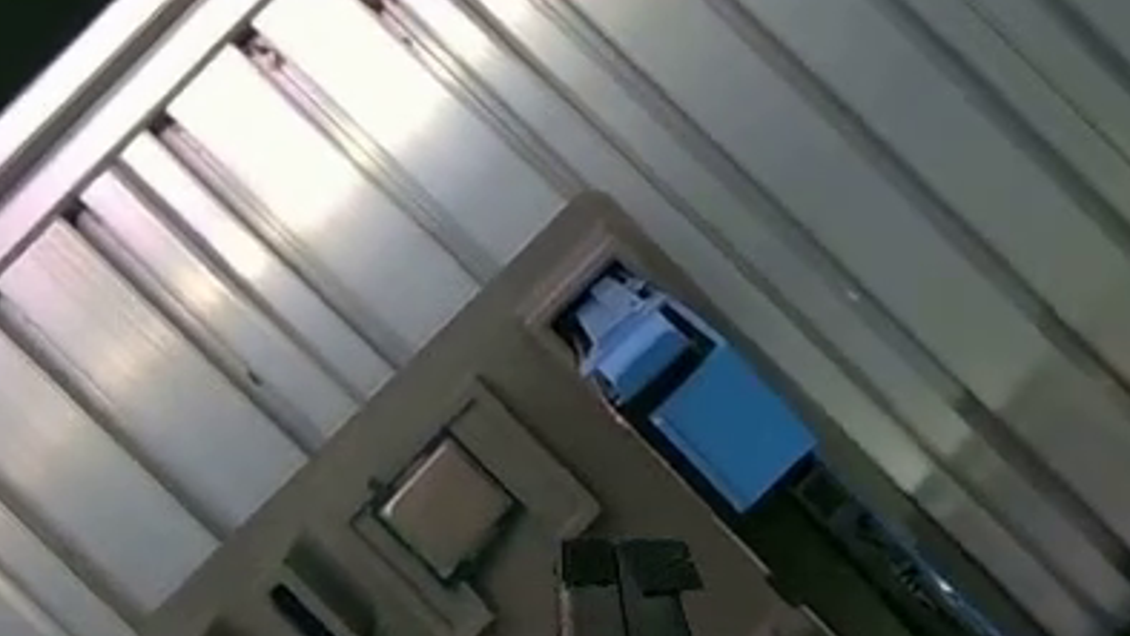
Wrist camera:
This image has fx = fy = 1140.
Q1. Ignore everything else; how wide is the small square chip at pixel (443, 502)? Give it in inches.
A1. 1.3 inches.

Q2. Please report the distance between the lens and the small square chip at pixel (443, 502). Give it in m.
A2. 0.356 meters.

